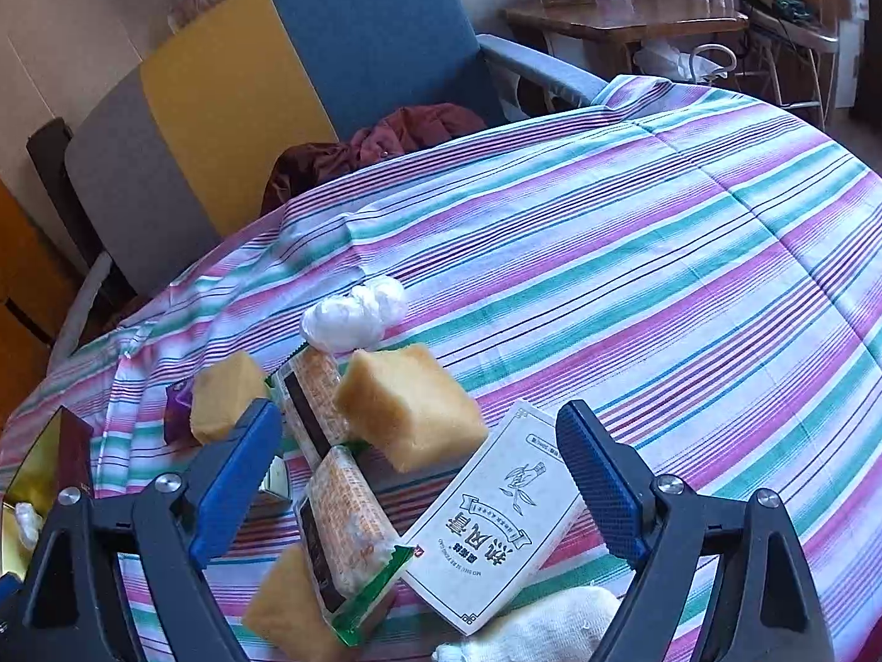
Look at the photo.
1. I'm wondering whether the yellow sponge at (x=396, y=398) is less wide than 3.9 centimeters. Answer yes or no.
No.
2. closer to camera: the yellow sponge at (x=396, y=398) or the white printed box at (x=491, y=529)?
The closer one is the white printed box.
